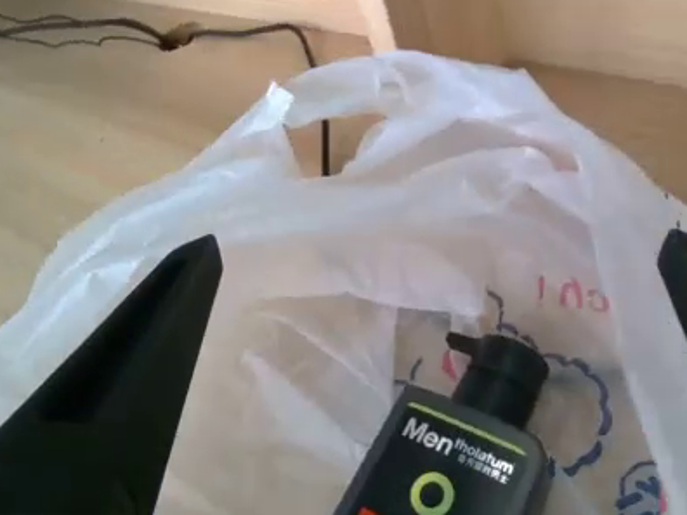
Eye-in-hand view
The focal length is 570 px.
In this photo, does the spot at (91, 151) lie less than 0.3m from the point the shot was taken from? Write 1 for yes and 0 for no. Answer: 0
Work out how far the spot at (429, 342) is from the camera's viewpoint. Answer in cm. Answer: 27.1cm
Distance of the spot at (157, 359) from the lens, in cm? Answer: 9.2cm
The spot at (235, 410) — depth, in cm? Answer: 27.7cm
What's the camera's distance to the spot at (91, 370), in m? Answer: 0.088m
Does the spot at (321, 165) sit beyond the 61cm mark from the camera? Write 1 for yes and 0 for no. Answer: 0
